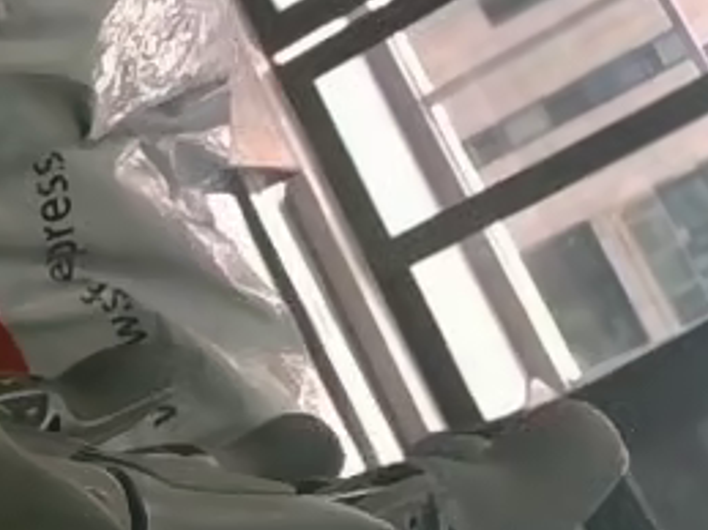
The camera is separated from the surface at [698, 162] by 2.93m.
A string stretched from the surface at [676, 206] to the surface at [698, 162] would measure 0.12m.
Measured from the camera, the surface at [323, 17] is 3.28m away.
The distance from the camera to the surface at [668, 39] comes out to 2.94m.
